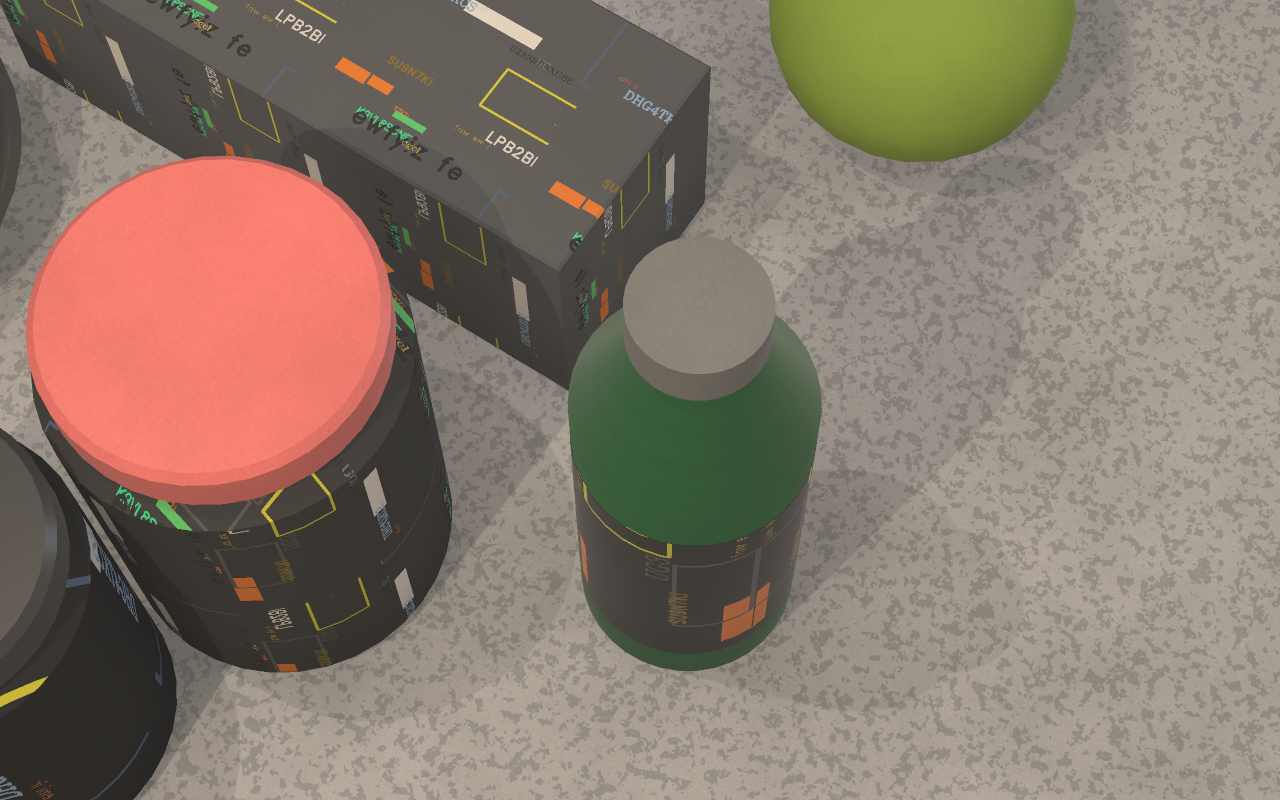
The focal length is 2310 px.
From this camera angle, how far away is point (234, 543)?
495 millimetres

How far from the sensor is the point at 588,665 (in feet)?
1.93

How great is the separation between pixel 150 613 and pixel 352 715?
6.0cm

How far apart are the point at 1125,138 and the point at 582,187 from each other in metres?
0.18

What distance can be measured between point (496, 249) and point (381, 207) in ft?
0.13

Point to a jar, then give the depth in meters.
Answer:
(244,409), 0.477 meters

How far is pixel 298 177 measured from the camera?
49.8 cm

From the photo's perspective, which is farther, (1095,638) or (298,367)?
(1095,638)

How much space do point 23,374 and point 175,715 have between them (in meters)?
0.11

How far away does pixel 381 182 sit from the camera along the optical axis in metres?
0.57

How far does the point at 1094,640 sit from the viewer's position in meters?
0.59

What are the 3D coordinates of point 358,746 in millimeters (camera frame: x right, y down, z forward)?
(-71, 87, 581)

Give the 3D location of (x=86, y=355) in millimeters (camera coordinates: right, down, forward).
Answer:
(-115, -9, 482)

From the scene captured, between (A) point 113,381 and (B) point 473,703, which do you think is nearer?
(A) point 113,381

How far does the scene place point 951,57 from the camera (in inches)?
23.08

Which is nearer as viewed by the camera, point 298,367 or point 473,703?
point 298,367

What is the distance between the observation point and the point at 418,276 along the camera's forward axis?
2.013ft

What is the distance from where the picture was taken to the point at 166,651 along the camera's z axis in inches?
22.71
